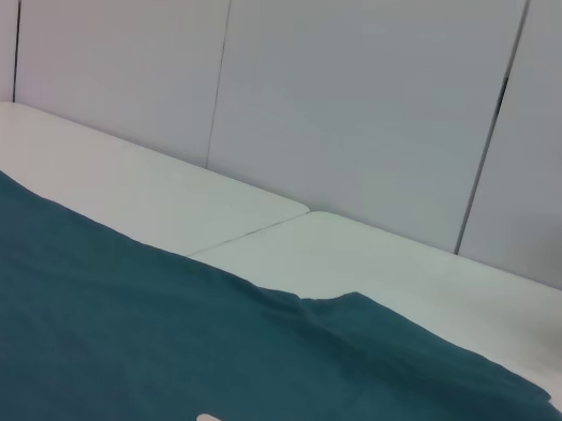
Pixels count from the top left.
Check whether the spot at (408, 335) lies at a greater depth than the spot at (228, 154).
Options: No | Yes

No

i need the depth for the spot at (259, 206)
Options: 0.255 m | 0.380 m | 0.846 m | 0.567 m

0.846 m

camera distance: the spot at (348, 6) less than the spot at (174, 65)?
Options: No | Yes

Yes

